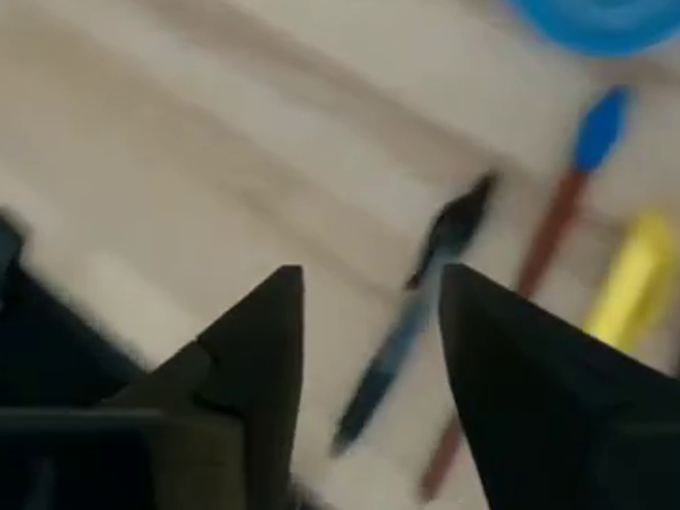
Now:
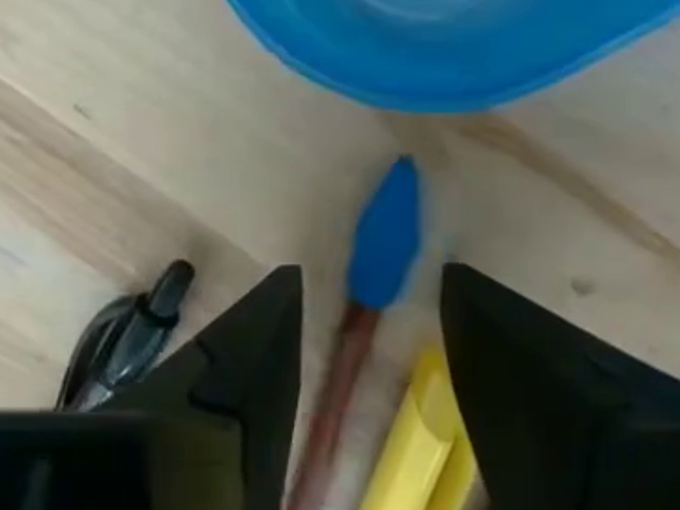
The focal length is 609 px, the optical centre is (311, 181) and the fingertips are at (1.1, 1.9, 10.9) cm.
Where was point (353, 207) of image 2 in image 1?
[574, 118]
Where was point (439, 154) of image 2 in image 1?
[627, 85]
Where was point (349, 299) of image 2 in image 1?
[571, 169]
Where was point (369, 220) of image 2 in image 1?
[586, 125]
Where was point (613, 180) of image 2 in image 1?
out of view
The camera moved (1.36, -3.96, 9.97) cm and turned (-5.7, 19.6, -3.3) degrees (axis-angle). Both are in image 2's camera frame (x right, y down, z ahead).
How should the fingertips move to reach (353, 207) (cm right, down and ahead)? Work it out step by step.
Same point in image 1: (574, 118)
Lens distortion: small
With the camera's turn undone = (574, 118) rotated by (5.7, -19.6, 3.3) degrees = (357, 72)
Shift in y = 72 - 207 = -135 px
Pixels from centre = 72 - 181 = -109 px
Depth = (focal length * move down - pixels from centre * move ahead) / shift = (609 * (-3.96) - (-109) * 9.97) / (-135) = (-2411.64 - (-1086.73)) / (-135) = -1324.91 / (-135) = 9.8 cm
Right of the camera = (x - centre x) * depth / focal length = (353 - 311) * 9.8 / 609 = 0.7 cm
Down from the camera = (y - centre y) * depth / focal length = (207 - 181) * 9.8 / 609 = 0.4 cm
From the fingertips = (right, down, depth) - fingertips = (0.7, 0.4, 9.8) - (1.1, 1.9, 10.9) = (-0.4, -1.5, -1.1) cm
Is that point where the fingertips would close? maybe
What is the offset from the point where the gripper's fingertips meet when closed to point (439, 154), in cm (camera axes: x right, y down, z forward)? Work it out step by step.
Same point in image 1: (627, 85)
Lens distortion: small
With the camera's turn undone = (627, 85) rotated by (5.7, -19.6, 3.3) degrees = (404, 46)
Shift in y = 46 - 154 = -108 px
Pixels from centre = 46 - 181 = -135 px
Depth = (focal length * move down - pixels from centre * move ahead) / shift = (609 * (-3.96) - (-135) * 9.97) / (-108) = (-2411.64 - (-1345.95)) / (-108) = -1065.69 / (-108) = 9.9 cm
Right of the camera = (x - centre x) * depth / focal length = (439 - 311) * 9.9 / 609 = 2.1 cm
Down from the camera = (y - centre y) * depth / focal length = (154 - 181) * 9.9 / 609 = -0.4 cm
From the fingertips = (right, down, depth) - fingertips = (2.1, -0.4, 9.9) - (1.1, 1.9, 10.9) = (1.0, -2.3, -1.0) cm
Is that point where the fingertips would close? no
